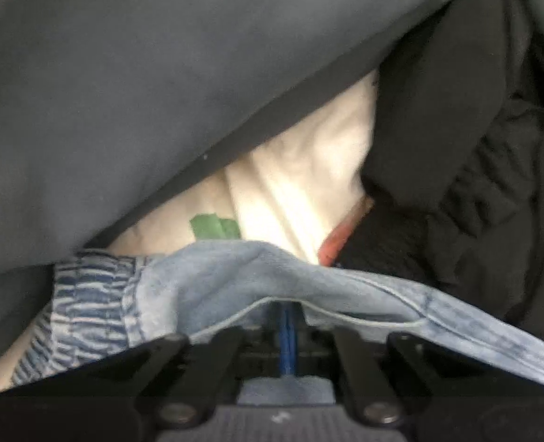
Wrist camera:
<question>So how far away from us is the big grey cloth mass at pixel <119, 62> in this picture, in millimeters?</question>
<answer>75 mm</answer>
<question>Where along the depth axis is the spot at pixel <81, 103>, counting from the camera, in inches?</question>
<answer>3.0 in</answer>
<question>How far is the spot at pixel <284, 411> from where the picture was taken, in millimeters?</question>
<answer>58 mm</answer>
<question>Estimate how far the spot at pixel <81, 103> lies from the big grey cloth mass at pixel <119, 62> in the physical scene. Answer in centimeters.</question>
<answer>1.4 cm</answer>
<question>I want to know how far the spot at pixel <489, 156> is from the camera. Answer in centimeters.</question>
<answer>13.9 cm</answer>
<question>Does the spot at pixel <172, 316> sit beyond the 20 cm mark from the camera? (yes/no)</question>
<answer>no</answer>
